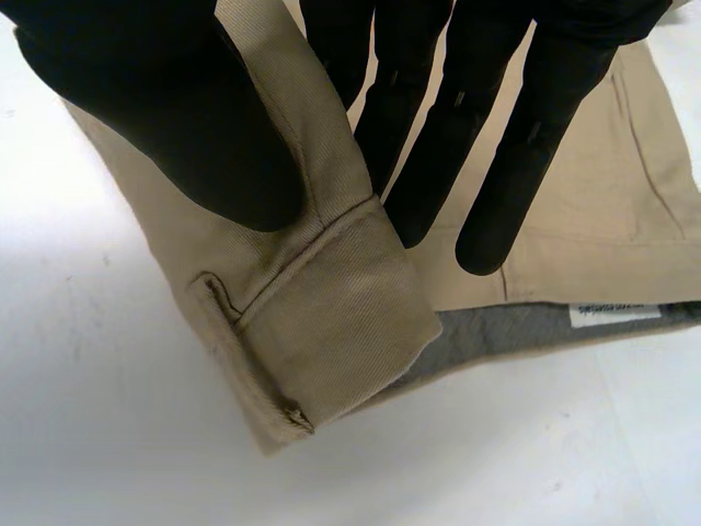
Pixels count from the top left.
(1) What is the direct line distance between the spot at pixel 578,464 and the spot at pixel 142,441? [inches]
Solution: about 9.3in
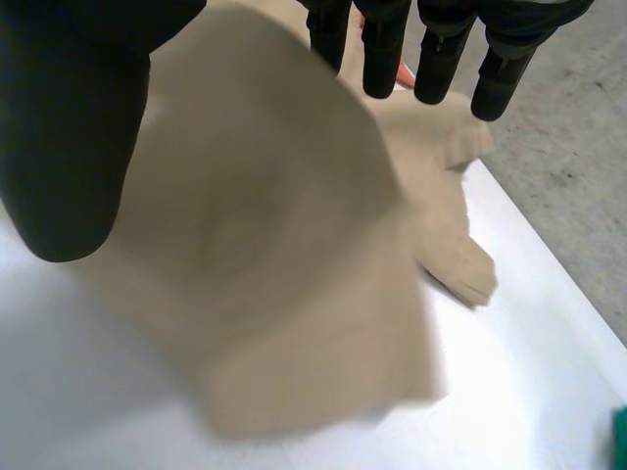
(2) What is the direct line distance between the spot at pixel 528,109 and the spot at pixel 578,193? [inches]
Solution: about 5.3in
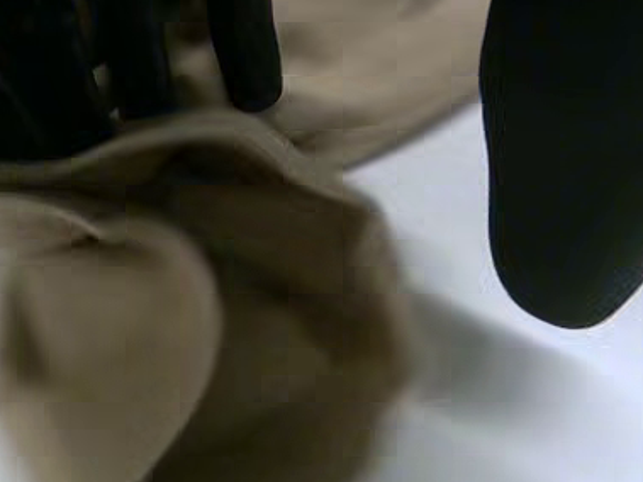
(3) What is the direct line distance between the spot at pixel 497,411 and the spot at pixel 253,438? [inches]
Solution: about 2.4in
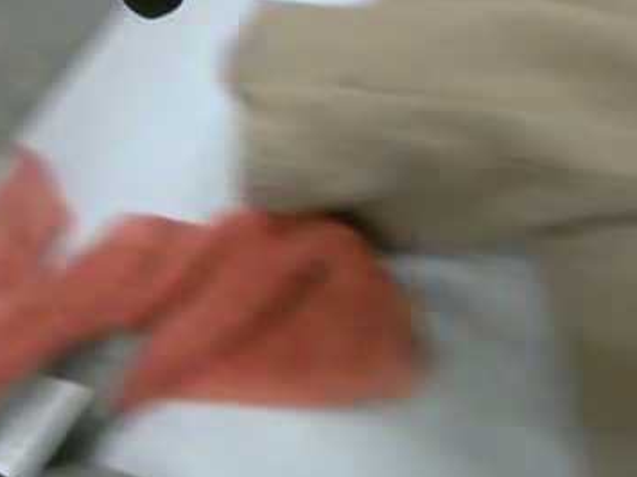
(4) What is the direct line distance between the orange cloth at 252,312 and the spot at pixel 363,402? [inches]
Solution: about 2.6in
